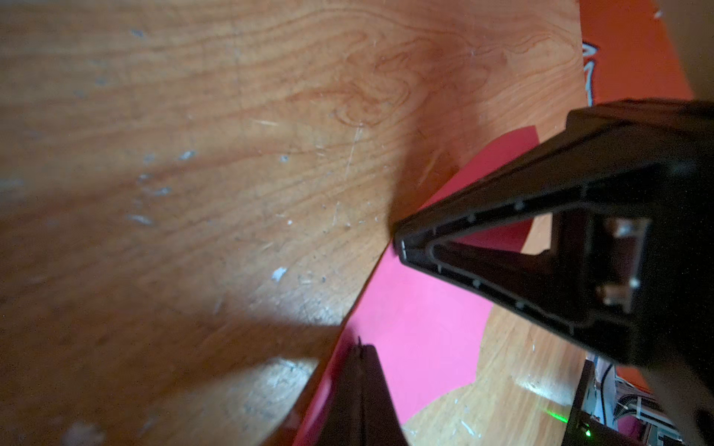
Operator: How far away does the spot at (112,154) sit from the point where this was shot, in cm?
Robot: 5.5 centimetres
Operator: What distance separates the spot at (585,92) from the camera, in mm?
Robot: 347 millimetres
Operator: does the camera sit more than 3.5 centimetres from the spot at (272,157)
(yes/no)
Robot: Yes
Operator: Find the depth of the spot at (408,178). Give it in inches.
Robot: 4.6 inches
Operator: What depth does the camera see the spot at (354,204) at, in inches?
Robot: 3.8 inches
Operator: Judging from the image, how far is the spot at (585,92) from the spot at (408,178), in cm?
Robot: 40.0 centimetres
